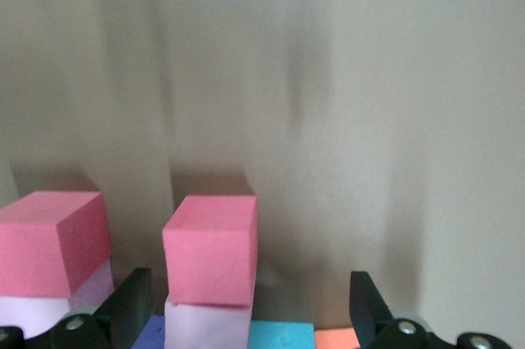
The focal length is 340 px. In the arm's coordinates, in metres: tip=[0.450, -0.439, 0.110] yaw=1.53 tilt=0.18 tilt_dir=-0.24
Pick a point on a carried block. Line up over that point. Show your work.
Carried block: at (277, 343)
Where the gripper would land: (266, 198)
Offset right in the image ≈ 0.008 m
Offset up in the image ≈ -0.123 m
Image right, in the arm's axes = (cos(yaw), sin(yaw)) = (cos(1.53), sin(1.53)) = (0.041, 0.999)
Image up, in the arm's axes = (-sin(yaw), cos(yaw)) = (-0.999, 0.041)
Move = offset right · image right + offset up · image up = 0.008 · (0.041, 0.999) + (-0.123) · (-0.999, 0.041) = (0.123, 0.003) m
Target = tip + move = (0.450, -0.439) + (0.123, 0.003) = (0.573, -0.436) m
Length of the move = √(0.123² + 0.003²) = 0.123 m
Lined up before the move (within 0.02 m)? 0.123 ≥ 0.02, so no
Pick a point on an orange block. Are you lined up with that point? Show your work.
Orange block: at (335, 344)
Where the gripper would land: (266, 198)
Offset right in the image ≈ 0.061 m
Offset up in the image ≈ -0.139 m
Image right, in the arm's axes = (cos(yaw), sin(yaw)) = (cos(1.53), sin(1.53)) = (0.041, 0.999)
Image up, in the arm's axes = (-sin(yaw), cos(yaw)) = (-0.999, 0.041)
Move = offset right · image right + offset up · image up = 0.061 · (0.041, 0.999) + (-0.139) · (-0.999, 0.041) = (0.141, 0.055) m
Target = tip + move = (0.450, -0.439) + (0.141, 0.055) = (0.591, -0.384) m
Length of the move = √(0.141² + 0.055²) = 0.151 m
Lined up (within 0.02 m)? 0.151 ≥ 0.02, so no
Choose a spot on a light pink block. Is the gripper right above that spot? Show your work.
Light pink block: at (204, 335)
Where the gripper would land: (266, 198)
Offset right in the image ≈ -0.044 m
Offset up in the image ≈ -0.083 m
Image right, in the arm's axes = (cos(yaw), sin(yaw)) = (cos(1.53), sin(1.53)) = (0.041, 0.999)
Image up, in the arm's axes = (-sin(yaw), cos(yaw)) = (-0.999, 0.041)
Move = offset right · image right + offset up · image up = -0.044 · (0.041, 0.999) + (-0.083) · (-0.999, 0.041) = (0.081, -0.047) m
Target = tip + move = (0.450, -0.439) + (0.081, -0.047) = (0.531, -0.486) m
Length of the move = √(0.081² + (-0.047)²) = 0.094 m
Lined up (within 0.02 m)? 0.094 ≥ 0.02, so no
